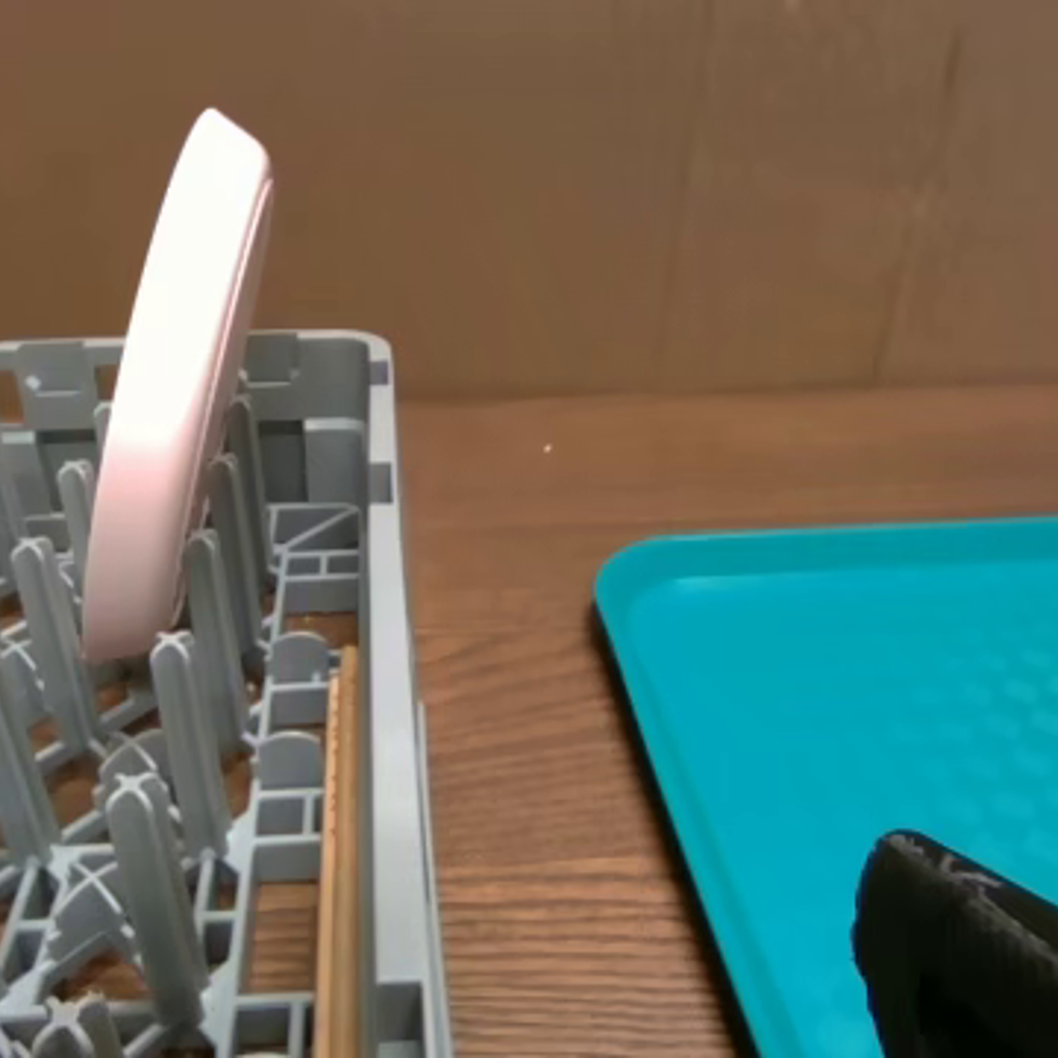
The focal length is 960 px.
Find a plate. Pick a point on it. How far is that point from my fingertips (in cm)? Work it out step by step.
Where the fingertips would meet: at (397, 870), depth ≈ 9.5 cm
Plate: at (177, 383), depth ≈ 23.8 cm
Forward = object depth - fingertip depth = 23.8 - 9.5 = 14.3 cm
Right of the fingertips ≈ -5.6 cm
Down from the fingertips ≈ -7.1 cm
Distance = √(forward² + right² + down²) = √(14.3² + (-5.6)² + (-7.1)²) = 16.9 cm
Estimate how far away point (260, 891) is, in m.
0.27
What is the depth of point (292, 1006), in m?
0.23
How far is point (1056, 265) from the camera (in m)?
0.58
